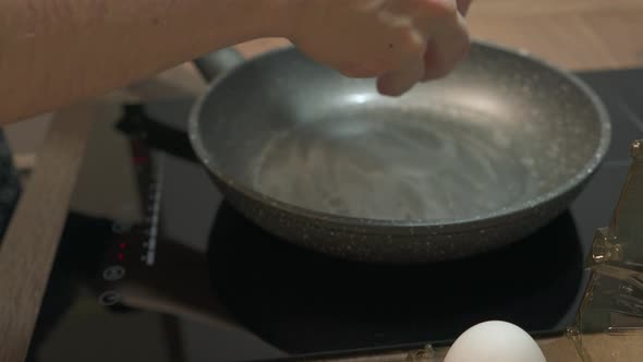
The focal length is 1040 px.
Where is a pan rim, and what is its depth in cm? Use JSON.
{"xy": [413, 222], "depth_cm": 60.5}
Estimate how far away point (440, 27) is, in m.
0.641
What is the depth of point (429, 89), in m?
0.867
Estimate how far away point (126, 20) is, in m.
0.556
